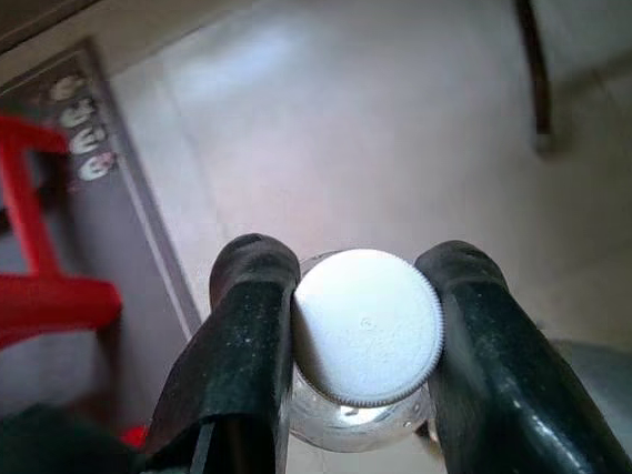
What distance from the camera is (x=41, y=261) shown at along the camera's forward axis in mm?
650

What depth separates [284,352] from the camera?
2.60 inches

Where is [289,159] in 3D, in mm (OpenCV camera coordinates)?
(-41, -123, 713)

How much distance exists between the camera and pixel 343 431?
0.347ft

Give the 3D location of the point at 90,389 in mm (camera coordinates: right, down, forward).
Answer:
(-375, 254, 754)

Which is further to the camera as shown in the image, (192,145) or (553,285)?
(192,145)

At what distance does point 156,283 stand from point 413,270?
71.5 centimetres

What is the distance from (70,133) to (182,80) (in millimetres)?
222

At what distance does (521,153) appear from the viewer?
0.650 metres

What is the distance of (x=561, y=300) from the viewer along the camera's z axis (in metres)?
0.636

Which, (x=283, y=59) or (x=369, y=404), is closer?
(x=369, y=404)

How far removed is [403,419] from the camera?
10.6 centimetres

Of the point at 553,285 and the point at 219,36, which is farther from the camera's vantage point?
the point at 219,36

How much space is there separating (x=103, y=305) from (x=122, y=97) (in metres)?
0.357

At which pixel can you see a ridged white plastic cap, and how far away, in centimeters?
(368,324), 7.7 centimeters

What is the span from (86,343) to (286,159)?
45.5 cm

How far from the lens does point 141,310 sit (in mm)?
739

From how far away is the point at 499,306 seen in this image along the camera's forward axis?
0.226 ft
